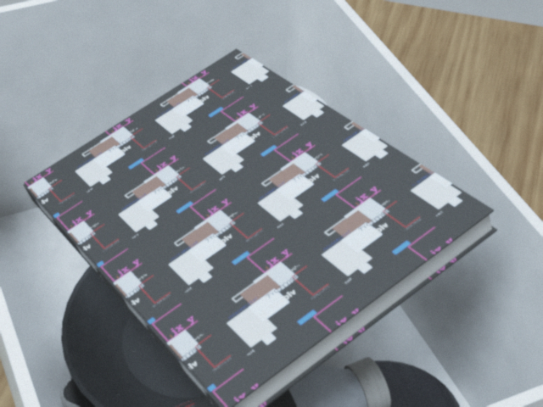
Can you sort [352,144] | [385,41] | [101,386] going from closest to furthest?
[352,144] < [101,386] < [385,41]

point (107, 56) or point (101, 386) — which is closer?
point (101, 386)

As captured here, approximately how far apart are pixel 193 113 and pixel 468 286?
0.187 m

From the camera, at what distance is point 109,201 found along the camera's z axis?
1.817ft

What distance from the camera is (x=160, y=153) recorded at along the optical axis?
572 millimetres

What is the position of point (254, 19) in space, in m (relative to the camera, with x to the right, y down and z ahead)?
(-0.012, -0.129, 0.714)

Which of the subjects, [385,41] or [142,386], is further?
[385,41]

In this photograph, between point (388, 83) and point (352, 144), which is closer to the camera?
point (352, 144)

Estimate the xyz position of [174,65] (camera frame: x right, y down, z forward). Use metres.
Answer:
(-0.068, -0.096, 0.712)

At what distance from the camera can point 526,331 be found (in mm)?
535

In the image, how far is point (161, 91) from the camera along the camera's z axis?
0.722 meters

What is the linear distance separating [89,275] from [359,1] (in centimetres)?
43.6

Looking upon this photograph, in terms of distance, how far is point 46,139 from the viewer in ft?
2.322

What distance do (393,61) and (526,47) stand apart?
1.145 feet

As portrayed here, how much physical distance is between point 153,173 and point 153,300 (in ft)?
0.317

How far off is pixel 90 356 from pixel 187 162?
0.143m

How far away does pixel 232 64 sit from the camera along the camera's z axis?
61.9cm

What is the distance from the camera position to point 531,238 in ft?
1.656

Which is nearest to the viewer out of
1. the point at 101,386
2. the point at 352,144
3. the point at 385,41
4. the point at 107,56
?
the point at 352,144

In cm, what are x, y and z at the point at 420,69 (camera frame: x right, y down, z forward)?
(12.8, -11.5, 87.8)

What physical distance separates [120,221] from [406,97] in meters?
0.180

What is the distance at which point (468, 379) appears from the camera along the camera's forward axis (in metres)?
0.615

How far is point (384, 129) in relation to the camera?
2.060 feet
